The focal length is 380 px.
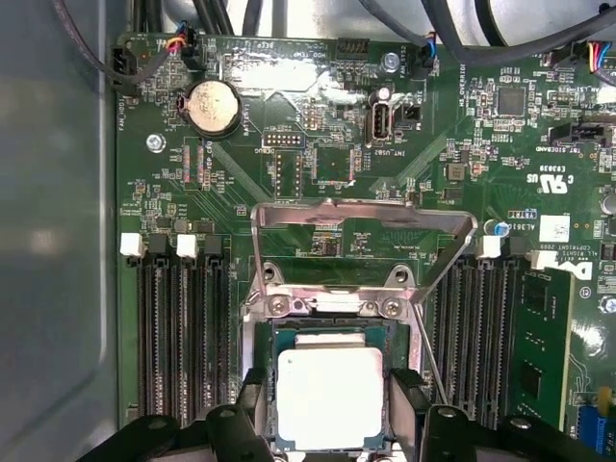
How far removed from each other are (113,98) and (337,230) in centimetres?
10.5

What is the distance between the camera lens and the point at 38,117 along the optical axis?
0.363 feet

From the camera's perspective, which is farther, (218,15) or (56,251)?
(218,15)

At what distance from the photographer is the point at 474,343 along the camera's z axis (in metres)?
0.162

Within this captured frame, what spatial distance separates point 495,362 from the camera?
6.39 inches

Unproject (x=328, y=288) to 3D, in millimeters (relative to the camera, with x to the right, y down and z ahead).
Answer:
(9, 21, 156)

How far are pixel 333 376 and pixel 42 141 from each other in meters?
0.130

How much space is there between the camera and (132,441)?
9.2 centimetres

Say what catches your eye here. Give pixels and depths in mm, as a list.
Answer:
- socket [366, 213]: 160 mm
- cpu [329, 395]: 153 mm
- motherboard [318, 164]: 158 mm
- round silver coin battery [213, 107]: 149 mm

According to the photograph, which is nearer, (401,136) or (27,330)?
(27,330)

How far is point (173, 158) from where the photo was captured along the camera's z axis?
0.156 meters

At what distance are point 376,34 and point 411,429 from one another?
157mm

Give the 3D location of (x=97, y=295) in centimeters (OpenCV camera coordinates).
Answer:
(-8.2, 2.3, 14.8)

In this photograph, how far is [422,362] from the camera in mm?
164

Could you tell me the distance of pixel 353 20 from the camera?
16.8cm

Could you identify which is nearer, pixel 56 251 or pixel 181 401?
pixel 56 251

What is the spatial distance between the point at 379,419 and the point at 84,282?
127 mm

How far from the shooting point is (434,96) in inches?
6.22
